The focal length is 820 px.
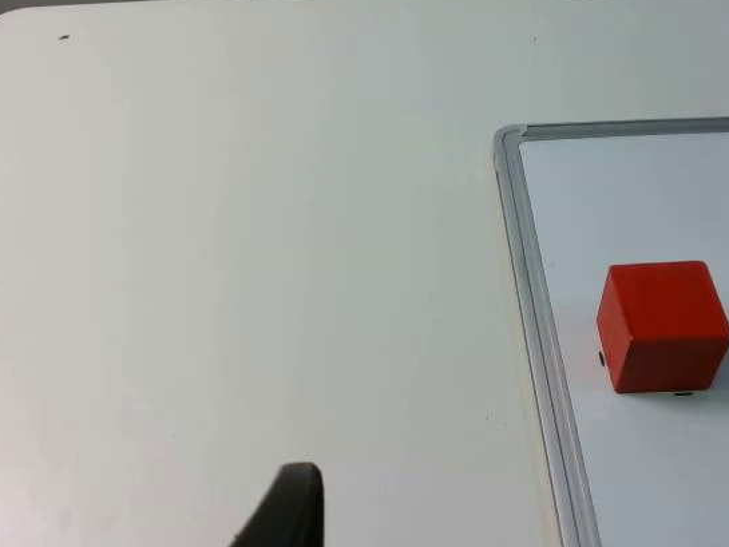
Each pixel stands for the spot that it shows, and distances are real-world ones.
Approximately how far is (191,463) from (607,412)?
0.22 meters

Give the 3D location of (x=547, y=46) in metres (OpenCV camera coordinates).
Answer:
(0.151, -0.188, 0.685)

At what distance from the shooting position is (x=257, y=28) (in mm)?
718

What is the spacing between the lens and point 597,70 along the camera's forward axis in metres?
0.66

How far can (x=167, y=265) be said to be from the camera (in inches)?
20.79

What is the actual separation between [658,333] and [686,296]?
2.9cm

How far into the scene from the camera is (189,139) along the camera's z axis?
2.021ft

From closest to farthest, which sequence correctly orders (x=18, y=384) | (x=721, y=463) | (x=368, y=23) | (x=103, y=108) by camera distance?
(x=721, y=463) → (x=18, y=384) → (x=103, y=108) → (x=368, y=23)

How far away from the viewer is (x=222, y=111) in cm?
63.9

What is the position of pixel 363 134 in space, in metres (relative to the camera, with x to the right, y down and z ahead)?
(-0.001, -0.104, 0.614)

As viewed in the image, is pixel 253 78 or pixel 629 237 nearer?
pixel 629 237

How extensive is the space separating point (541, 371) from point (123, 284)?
26.2cm

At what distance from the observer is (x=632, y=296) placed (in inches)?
16.61

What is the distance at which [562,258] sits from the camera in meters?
0.52

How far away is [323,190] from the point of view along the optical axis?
573 mm

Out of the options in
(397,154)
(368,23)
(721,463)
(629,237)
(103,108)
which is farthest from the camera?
(368,23)

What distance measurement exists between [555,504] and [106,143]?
0.41 meters

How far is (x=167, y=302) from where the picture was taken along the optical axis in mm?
507

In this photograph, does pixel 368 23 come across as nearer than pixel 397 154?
No

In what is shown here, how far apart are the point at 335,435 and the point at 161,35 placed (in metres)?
0.43

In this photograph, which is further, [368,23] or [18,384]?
[368,23]

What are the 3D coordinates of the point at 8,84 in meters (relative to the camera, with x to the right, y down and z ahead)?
(-0.288, -0.152, 0.671)

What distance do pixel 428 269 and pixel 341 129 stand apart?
15.7 cm
